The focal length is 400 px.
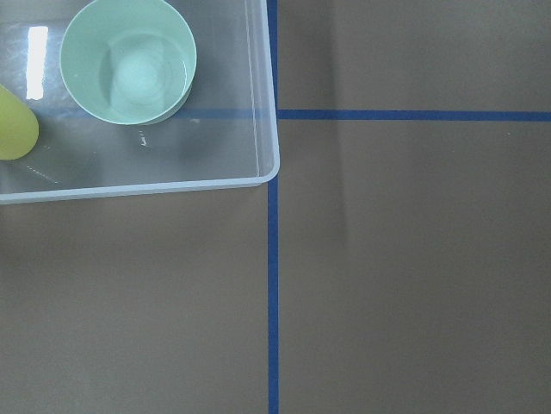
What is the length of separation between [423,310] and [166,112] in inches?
12.04

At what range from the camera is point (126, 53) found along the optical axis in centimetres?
39.2

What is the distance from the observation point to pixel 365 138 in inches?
15.72

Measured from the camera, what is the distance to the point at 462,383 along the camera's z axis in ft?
1.280

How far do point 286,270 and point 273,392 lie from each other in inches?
4.58

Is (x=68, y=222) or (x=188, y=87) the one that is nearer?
(x=188, y=87)

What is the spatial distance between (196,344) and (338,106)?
270mm

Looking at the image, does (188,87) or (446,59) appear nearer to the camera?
(188,87)

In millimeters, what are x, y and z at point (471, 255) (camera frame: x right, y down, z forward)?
(194, 46, 397)

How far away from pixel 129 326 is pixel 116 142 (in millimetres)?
177

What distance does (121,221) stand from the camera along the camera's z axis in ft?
1.268

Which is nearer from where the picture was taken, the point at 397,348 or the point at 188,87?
the point at 188,87

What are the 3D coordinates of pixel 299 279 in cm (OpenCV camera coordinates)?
(2.3, 6.8, 39.0)

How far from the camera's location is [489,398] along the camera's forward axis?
1.281 ft

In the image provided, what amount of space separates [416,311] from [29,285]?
373 mm

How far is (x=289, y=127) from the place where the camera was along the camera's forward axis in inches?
15.65

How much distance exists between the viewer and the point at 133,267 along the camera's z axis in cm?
38.5

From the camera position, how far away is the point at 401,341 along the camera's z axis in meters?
0.390

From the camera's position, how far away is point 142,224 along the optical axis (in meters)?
0.387

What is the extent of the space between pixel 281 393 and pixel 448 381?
163 millimetres

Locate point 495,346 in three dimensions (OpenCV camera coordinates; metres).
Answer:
(0.216, 0.135, 0.393)
